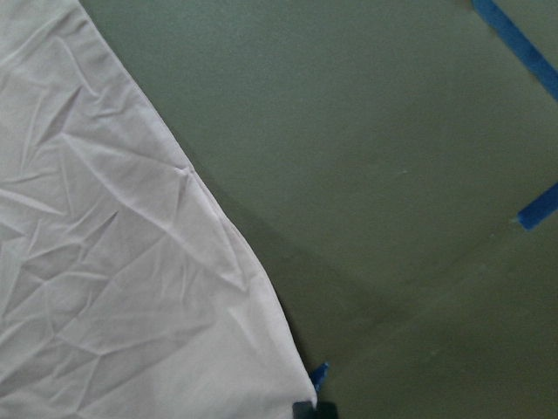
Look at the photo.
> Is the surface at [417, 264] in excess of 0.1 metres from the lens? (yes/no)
Yes
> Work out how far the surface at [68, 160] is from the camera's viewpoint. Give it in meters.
Around 0.225 metres
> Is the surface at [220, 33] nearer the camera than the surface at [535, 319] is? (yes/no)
No
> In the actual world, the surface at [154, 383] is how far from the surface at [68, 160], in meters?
Around 0.130 metres
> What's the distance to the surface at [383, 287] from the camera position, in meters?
Around 0.203 metres
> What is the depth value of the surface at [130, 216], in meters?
Around 0.219 metres
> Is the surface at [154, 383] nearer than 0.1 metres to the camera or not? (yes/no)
No
